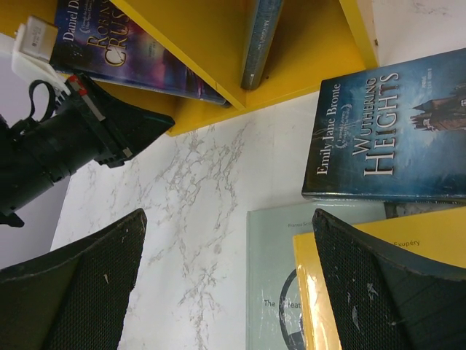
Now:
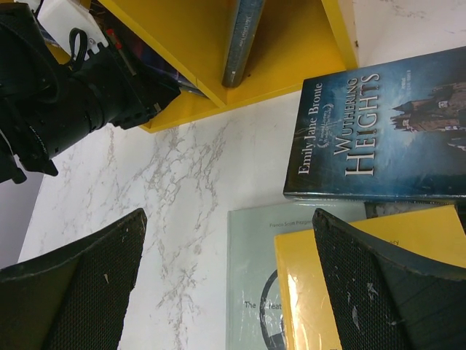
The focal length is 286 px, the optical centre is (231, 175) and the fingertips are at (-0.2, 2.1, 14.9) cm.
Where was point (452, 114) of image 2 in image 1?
out of view
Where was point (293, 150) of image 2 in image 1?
[311, 151]
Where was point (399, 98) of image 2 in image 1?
[419, 97]
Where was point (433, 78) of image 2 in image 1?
[455, 76]
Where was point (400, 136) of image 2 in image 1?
[421, 136]
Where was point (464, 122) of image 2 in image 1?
out of view
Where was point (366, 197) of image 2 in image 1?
[386, 197]
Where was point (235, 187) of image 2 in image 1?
[255, 188]
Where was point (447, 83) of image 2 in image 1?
out of view
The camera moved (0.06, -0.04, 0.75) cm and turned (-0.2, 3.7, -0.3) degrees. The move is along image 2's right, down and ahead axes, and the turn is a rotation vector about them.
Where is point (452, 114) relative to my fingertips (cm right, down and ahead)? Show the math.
Match in image 1: out of view, so can't triangulate
Depth by eye ≈ 23.1 cm
Right of the camera ≈ 18.1 cm
Down from the camera ≈ -5.0 cm
Offset = (right, down, depth) - fingertips = (18.1, -5.0, 23.1) - (-0.2, 2.1, 14.9) = (18.3, -7.1, 8.2) cm
Between the fingers? no
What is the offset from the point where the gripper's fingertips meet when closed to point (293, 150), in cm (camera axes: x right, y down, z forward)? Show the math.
Match in image 1: (311, 151)
Lens distortion: small
Without the rotation = (311, 151) rotated by (0.2, -3.7, 0.3) degrees = (292, 151)
Parallax in x = 292 - 293 = -1 px, too small to triangulate
Depth by eye ≈ 30.0 cm
Right of the camera = (x - centre x) * depth / focal length = (293 - 231) * 30.0 / 286 = 6.5 cm
Down from the camera = (y - centre y) * depth / focal length = (150 - 175) * 30.0 / 286 = -2.6 cm
Offset = (right, down, depth) - fingertips = (6.5, -2.6, 30.0) - (-0.2, 2.1, 14.9) = (6.7, -4.7, 15.1) cm
Between the fingers? no
